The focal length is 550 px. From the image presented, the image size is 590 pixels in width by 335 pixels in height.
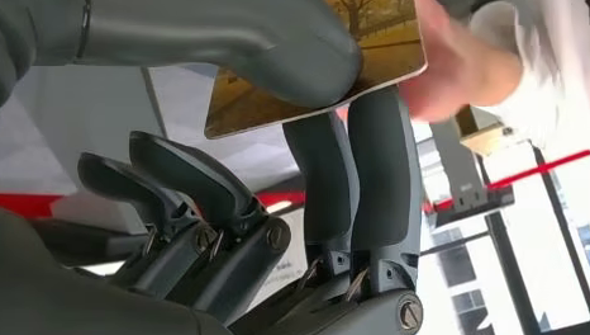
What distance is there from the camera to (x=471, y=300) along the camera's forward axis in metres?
4.864

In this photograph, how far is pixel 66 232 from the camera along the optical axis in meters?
0.989

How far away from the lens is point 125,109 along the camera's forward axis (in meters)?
1.162

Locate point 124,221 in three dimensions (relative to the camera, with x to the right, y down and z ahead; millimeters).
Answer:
(-299, 98, 1004)

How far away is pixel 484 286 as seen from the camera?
481.7 cm

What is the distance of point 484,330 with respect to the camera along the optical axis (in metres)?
4.744

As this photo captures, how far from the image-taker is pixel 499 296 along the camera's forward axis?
4725mm

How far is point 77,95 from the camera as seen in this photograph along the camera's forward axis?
1.067 meters

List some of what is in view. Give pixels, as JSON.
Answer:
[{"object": "yellow printed rectangular plastic card", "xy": [388, 28]}]

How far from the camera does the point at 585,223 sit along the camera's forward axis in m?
4.367
